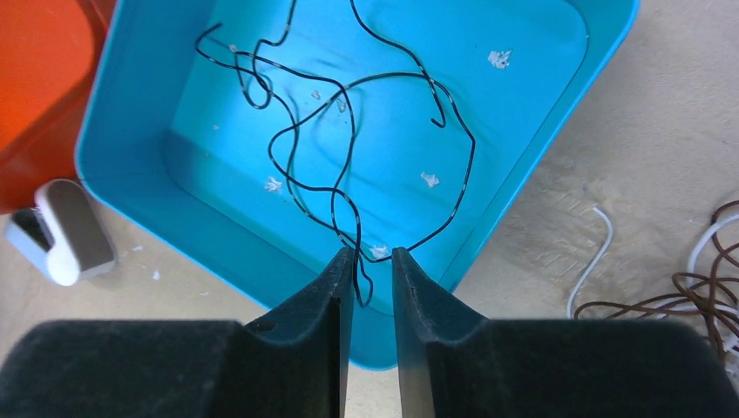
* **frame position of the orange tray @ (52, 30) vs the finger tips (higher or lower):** higher
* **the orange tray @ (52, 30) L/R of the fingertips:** left
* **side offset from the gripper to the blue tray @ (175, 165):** left 0.122 metres
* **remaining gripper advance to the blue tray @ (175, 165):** 0.087 metres
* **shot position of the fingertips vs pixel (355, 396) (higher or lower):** higher
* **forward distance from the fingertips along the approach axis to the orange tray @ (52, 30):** 0.152 metres
